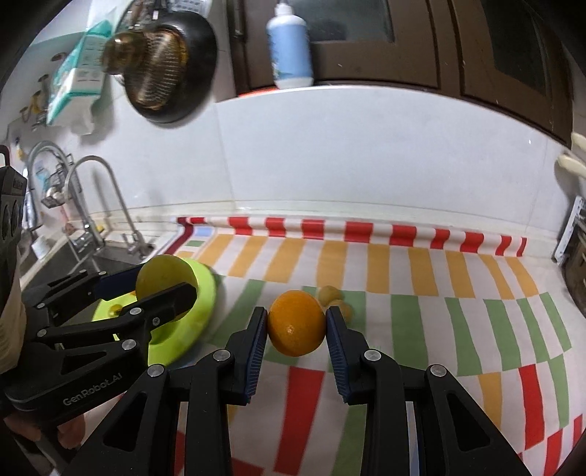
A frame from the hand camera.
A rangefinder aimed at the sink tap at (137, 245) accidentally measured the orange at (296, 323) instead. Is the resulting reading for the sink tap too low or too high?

too low

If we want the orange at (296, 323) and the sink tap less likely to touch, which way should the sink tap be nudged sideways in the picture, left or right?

left

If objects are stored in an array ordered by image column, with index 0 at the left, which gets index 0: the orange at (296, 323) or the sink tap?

the sink tap

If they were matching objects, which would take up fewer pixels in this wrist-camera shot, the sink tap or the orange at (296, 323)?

the sink tap

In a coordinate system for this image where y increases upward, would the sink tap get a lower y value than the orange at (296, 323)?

no

